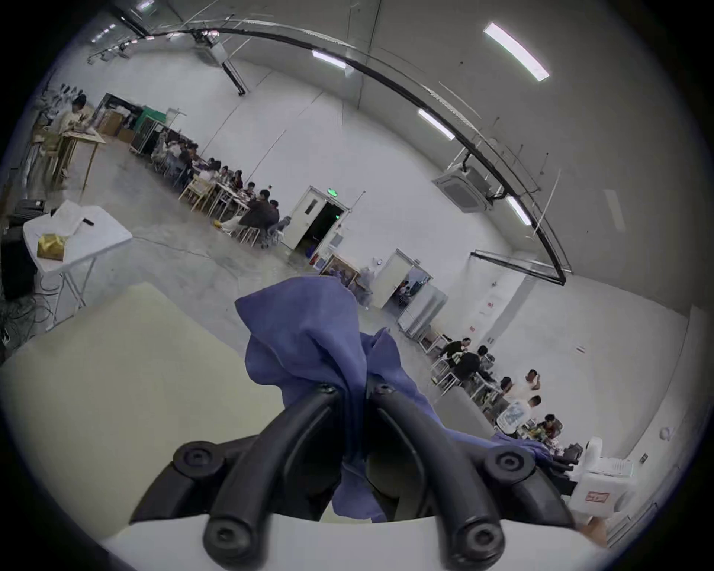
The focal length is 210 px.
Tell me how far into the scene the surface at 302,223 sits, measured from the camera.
652 centimeters
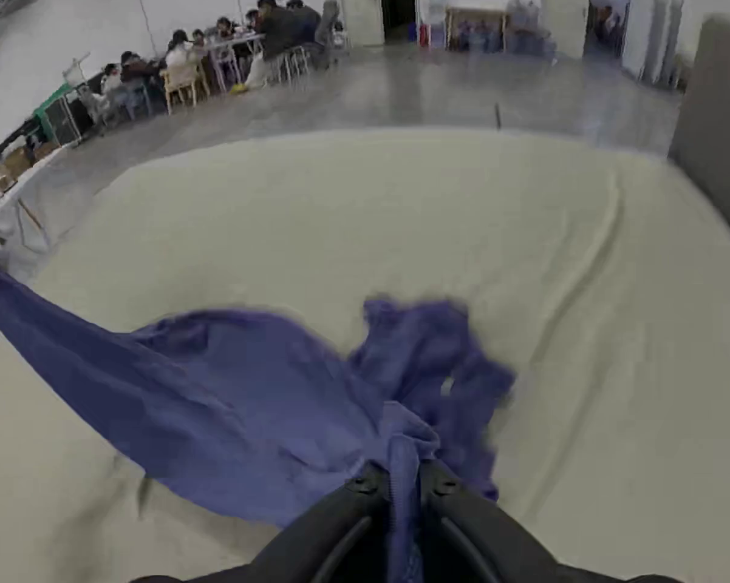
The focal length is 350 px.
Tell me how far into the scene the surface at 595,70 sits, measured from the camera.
399 centimeters
